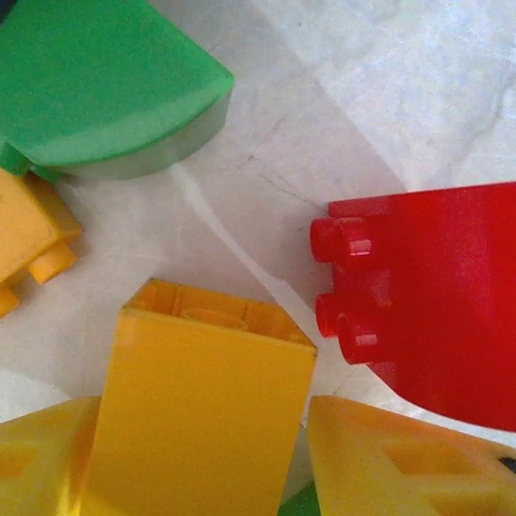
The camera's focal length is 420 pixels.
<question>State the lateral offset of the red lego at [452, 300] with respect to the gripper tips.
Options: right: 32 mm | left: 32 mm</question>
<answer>right: 32 mm</answer>
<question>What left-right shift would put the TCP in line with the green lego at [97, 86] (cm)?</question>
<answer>Left: 1.6 cm</answer>
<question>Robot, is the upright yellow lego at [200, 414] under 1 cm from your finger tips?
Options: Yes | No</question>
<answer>No</answer>
